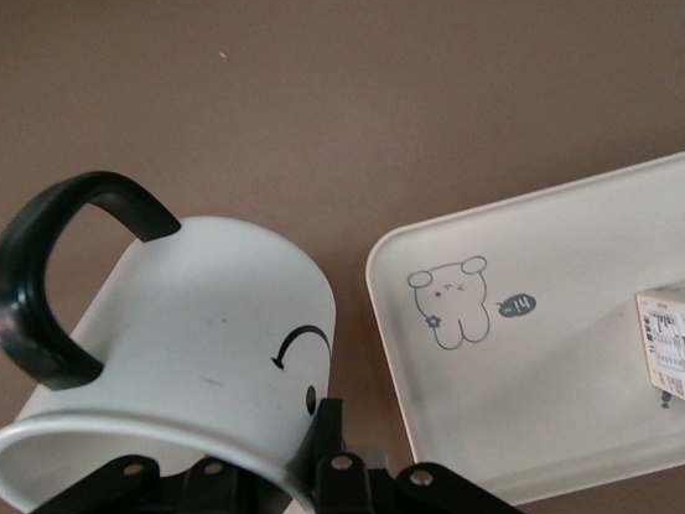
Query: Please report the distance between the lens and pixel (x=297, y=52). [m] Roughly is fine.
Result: 0.35m
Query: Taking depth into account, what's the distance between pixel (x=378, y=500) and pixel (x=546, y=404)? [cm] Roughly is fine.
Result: 29cm
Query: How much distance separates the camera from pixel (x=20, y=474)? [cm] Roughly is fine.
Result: 14cm
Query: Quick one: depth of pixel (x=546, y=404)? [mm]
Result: 360mm
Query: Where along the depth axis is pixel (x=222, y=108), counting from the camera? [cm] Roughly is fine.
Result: 36cm
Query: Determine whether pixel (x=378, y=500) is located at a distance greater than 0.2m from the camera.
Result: no
